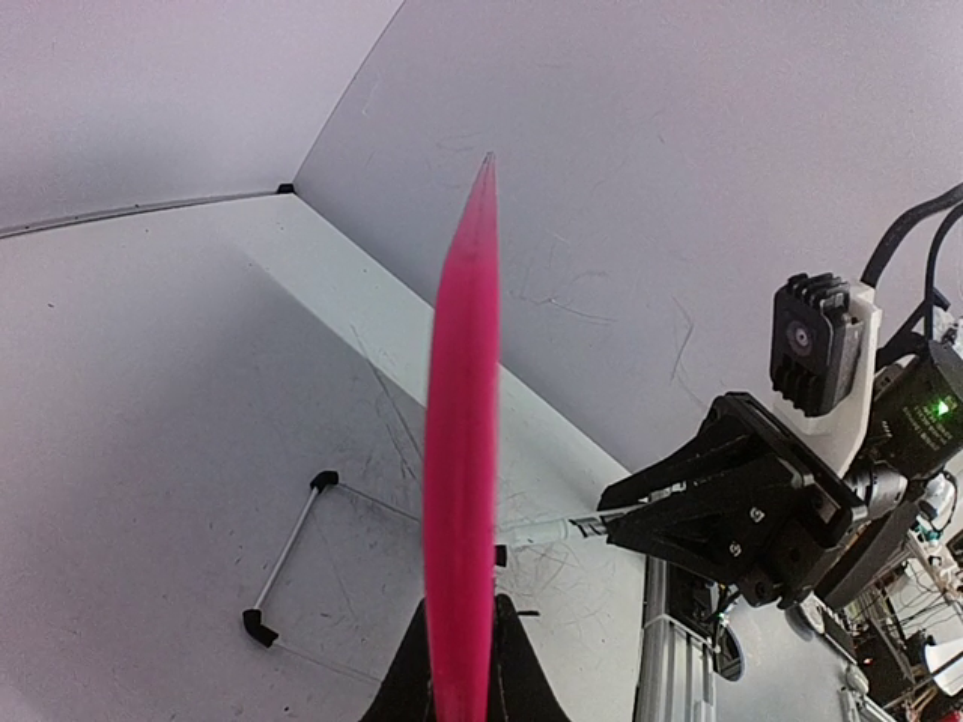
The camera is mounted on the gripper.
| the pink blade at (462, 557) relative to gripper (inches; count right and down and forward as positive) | (0.0, -1.6, -0.8) |
